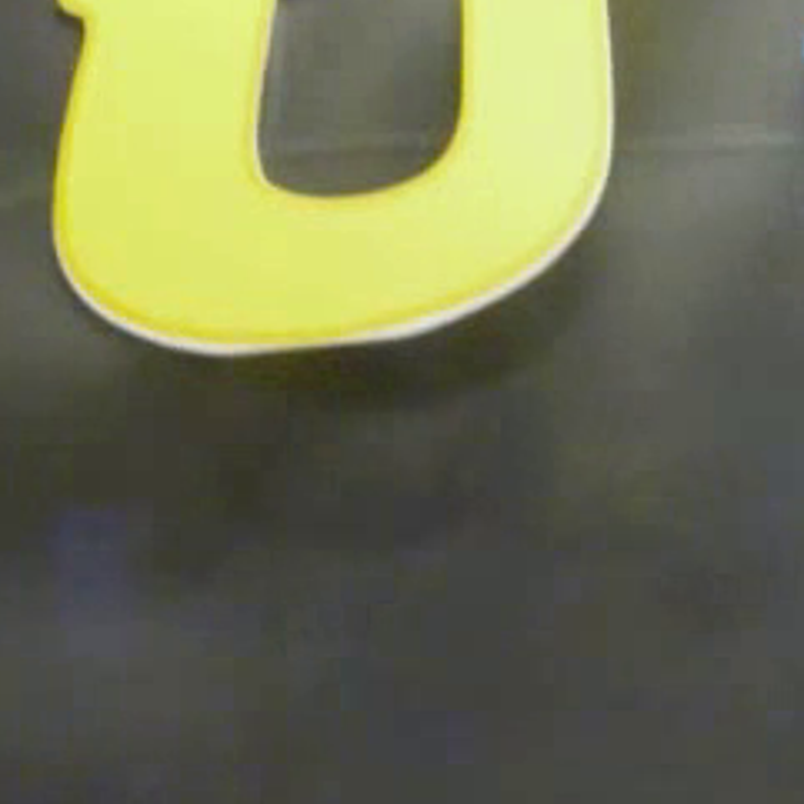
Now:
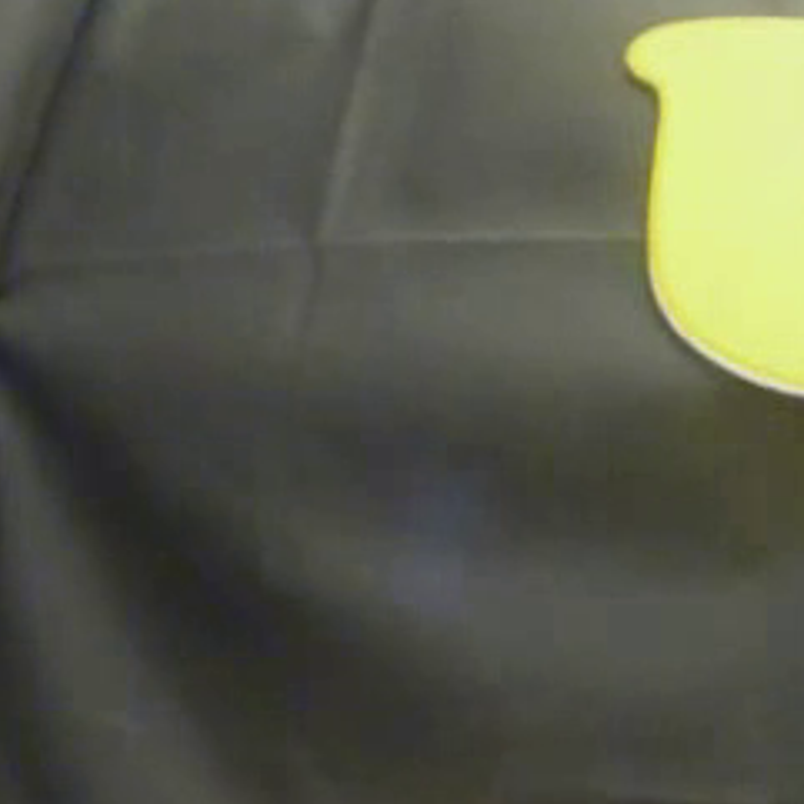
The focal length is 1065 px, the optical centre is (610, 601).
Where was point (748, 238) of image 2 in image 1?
[166, 169]
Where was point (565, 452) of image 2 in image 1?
out of view
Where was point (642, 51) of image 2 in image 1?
out of view
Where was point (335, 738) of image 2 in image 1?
out of view
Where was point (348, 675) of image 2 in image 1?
out of view
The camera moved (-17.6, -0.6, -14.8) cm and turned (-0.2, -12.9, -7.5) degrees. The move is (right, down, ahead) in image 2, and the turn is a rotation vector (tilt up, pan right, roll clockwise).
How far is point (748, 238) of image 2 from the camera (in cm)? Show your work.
Match in image 1: (166, 169)
Lens distortion: too large to triangulate
Depth ≈ 67.3 cm
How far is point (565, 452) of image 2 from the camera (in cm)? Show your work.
Match in image 1: out of view, so can't triangulate
Depth ≈ 69.6 cm
